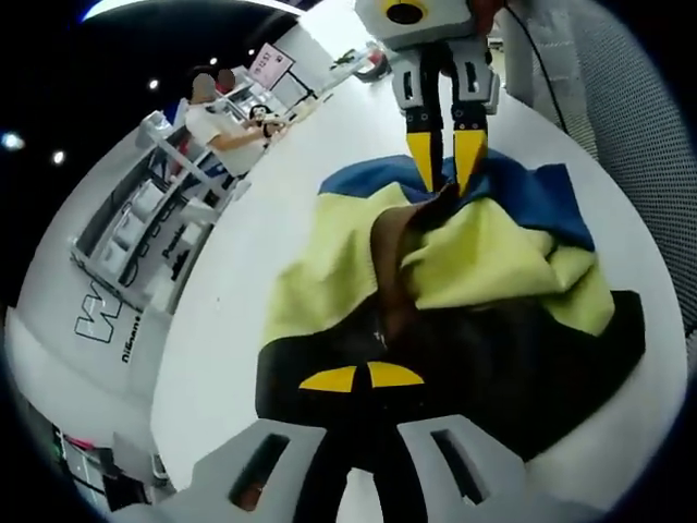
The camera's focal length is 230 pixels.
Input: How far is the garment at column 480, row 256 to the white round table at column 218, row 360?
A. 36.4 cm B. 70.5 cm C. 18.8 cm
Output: A.
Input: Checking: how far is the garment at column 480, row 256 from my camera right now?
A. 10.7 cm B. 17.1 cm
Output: A.
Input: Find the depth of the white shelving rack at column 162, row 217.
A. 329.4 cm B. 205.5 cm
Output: B.
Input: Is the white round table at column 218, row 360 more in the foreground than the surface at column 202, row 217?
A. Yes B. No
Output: A.
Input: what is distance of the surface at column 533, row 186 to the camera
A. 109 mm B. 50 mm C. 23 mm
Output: A.
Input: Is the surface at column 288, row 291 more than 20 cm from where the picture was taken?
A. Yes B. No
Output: B.
